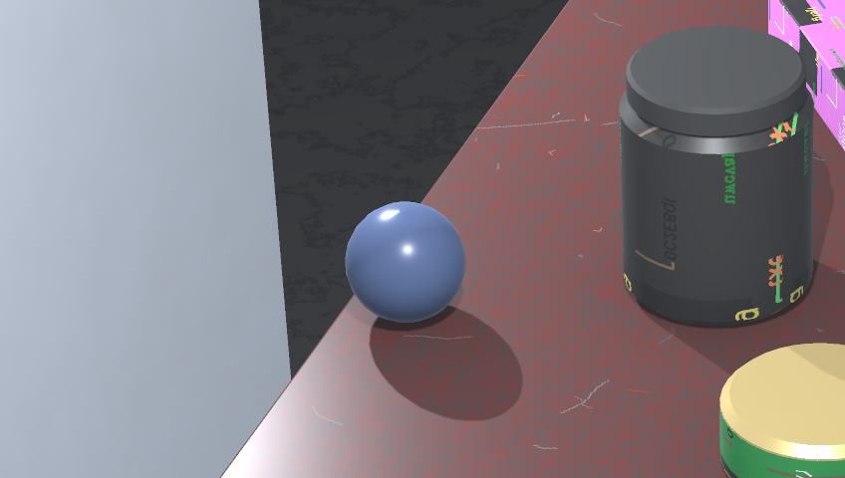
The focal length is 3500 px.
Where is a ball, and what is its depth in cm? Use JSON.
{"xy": [406, 262], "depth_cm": 156.6}
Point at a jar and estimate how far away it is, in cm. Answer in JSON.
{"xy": [716, 175], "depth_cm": 153.6}
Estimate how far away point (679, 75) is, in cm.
155.2
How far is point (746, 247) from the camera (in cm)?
155.7
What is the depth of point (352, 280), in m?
1.58
